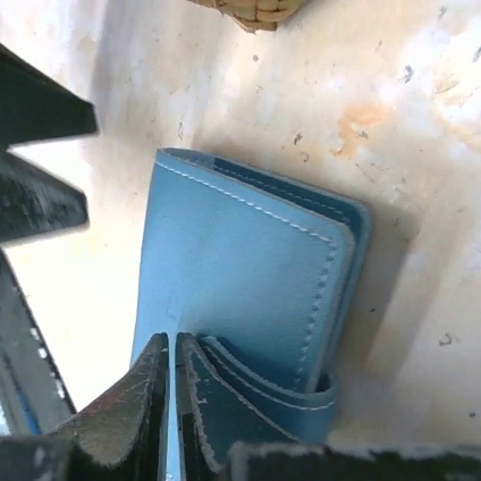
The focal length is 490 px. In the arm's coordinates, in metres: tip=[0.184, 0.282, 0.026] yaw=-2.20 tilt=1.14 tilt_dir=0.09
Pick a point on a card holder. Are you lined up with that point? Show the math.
Card holder: pixel (255, 241)
Spot straight below the gripper: (223, 335)
Gap right in the image ~ 0.034 m
Gap up in the image ~ 0.032 m
Image right, in the arm's axes = (cos(yaw), sin(yaw)) = (cos(-2.20), sin(-2.20)) = (-0.589, -0.808)
Image up, in the arm's axes = (-sin(yaw), cos(yaw)) = (0.808, -0.589)
Move = gap right * image right + gap up * image up = 0.034 * (-0.589, -0.808) + 0.032 * (0.808, -0.589) = (0.006, -0.046) m
Goal = tip + move = (0.184, 0.282) + (0.006, -0.046) = (0.190, 0.236) m
Distance to move = sqrt(0.006**2 + (-0.046)**2) = 0.046 m
Lined up (within 0.02 m)? 0.046 >= 0.02, so no
